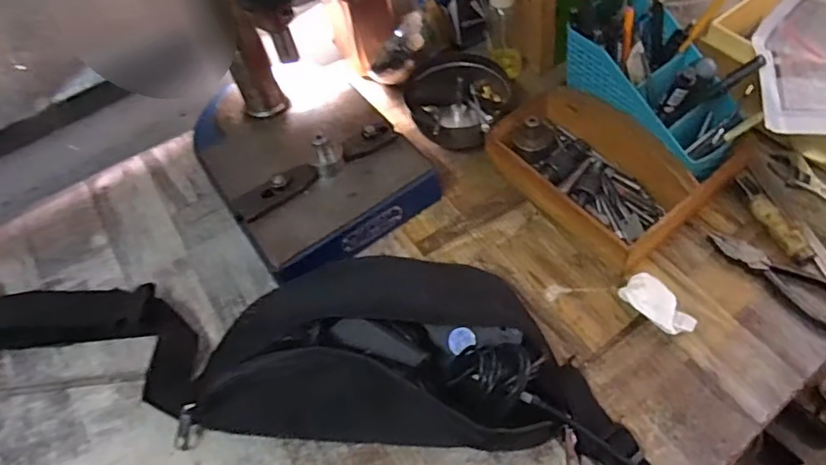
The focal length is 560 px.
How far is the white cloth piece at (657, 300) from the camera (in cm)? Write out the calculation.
Edge pixels: (628, 280), (693, 331)
Physical size ≈ 7.2 cm
Size in pixels = √((693 - 628)² + (331 - 280)²) = 83 px
Depth = focal length × physical size / size in pixels = 560 × 7.2 / 83 = 48.6 cm
